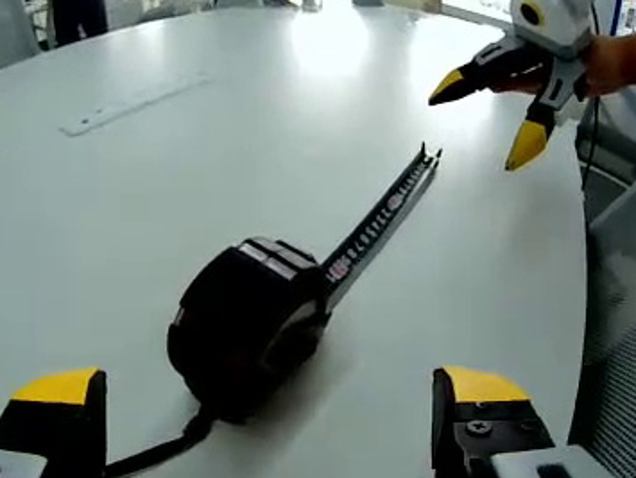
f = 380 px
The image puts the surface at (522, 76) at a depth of 0.316 m.
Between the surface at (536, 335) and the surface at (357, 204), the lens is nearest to the surface at (536, 335).
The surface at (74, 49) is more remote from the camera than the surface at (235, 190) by 0.413 m.
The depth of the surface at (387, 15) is 1.398 m.
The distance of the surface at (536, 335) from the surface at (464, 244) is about 0.107 m.
